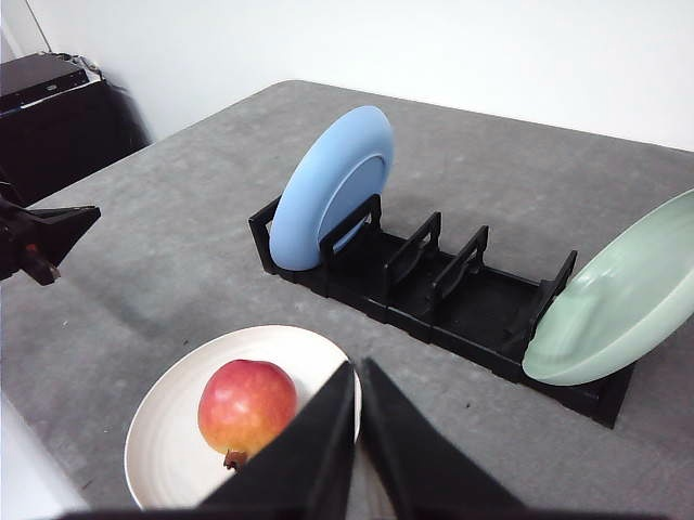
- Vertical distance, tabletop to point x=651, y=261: 2.9 inches
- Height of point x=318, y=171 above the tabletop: 6.4 inches
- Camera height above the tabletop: 15.1 inches
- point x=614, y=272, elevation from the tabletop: 1.9 inches
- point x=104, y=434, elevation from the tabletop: 0.0 inches
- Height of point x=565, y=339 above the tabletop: 1.0 inches
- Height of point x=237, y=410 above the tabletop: 2.9 inches
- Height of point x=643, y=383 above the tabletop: 0.0 inches
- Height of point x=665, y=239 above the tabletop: 3.7 inches
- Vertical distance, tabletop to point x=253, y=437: 2.2 inches
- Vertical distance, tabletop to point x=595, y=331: 1.1 inches
